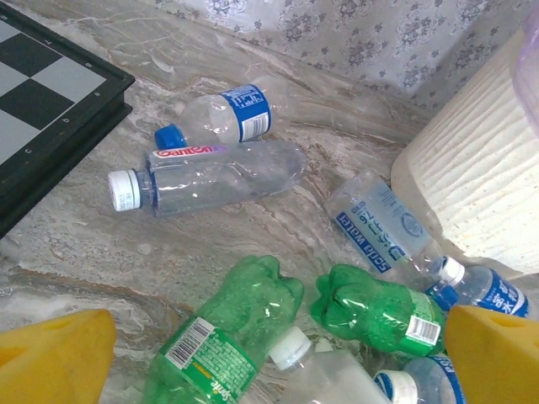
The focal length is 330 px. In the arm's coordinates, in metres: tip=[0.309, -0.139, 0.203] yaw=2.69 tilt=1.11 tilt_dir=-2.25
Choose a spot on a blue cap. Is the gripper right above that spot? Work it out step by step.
Blue cap: pixel (169, 136)
Going straight down, the gripper lands at: (185, 381)
Gap right in the picture ≈ -0.043 m
Gap up in the picture ≈ 0.196 m
Picture right, in the arm's axes = (cos(yaw), sin(yaw)) = (cos(2.69), sin(2.69)) = (-0.900, 0.436)
Picture up, in the arm's axes = (-sin(yaw), cos(yaw)) = (-0.436, -0.900)
Move = gap right × picture right + gap up × picture up = -0.043 × (-0.900, 0.436) + 0.196 × (-0.436, -0.900) = (-0.047, -0.195) m
Goal = tip + move = (0.309, -0.139) + (-0.047, -0.195) = (0.262, -0.334) m
Distance to move = √((-0.047)² + (-0.195)²) = 0.201 m
Lined up (within 0.02 m)? 0.201 ≥ 0.02, so no
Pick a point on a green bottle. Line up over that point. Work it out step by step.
Green bottle: pixel (208, 364)
Going straight down, the gripper lands at: (185, 381)
Gap right in the picture ≈ 0.012 m
Gap up in the picture ≈ 0.010 m
Picture right, in the arm's axes = (cos(yaw), sin(yaw)) = (cos(2.69), sin(2.69)) = (-0.900, 0.436)
Picture up, in the arm's axes = (-sin(yaw), cos(yaw)) = (-0.436, -0.900)
Move = gap right × picture right + gap up × picture up = 0.012 × (-0.900, 0.436) + 0.010 × (-0.436, -0.900) = (-0.015, -0.004) m
Goal = tip + move = (0.309, -0.139) + (-0.015, -0.004) = (0.294, -0.143) m
Distance to move = √((-0.015)² + (-0.004)²) = 0.016 m
Lined up already (within 0.02 m)? 0.016 < 0.02, so yes
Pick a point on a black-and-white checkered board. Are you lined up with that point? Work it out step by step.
Black-and-white checkered board: pixel (44, 83)
Going straight down, the gripper lands at: (185, 381)
Gap right in the picture ≈ -0.150 m
Gap up in the picture ≈ 0.210 m
Picture right, in the arm's axes = (cos(yaw), sin(yaw)) = (cos(2.69), sin(2.69)) = (-0.900, 0.436)
Picture up, in the arm's axes = (-sin(yaw), cos(yaw)) = (-0.436, -0.900)
Move = gap right × picture right + gap up × picture up = -0.150 × (-0.900, 0.436) + 0.210 × (-0.436, -0.900) = (0.043, -0.254) m
Goal = tip + move = (0.309, -0.139) + (0.043, -0.254) = (0.352, -0.393) m
Distance to move = √(0.043² + (-0.254)²) = 0.258 m
Lined up (within 0.02 m)? 0.258 ≥ 0.02, so no
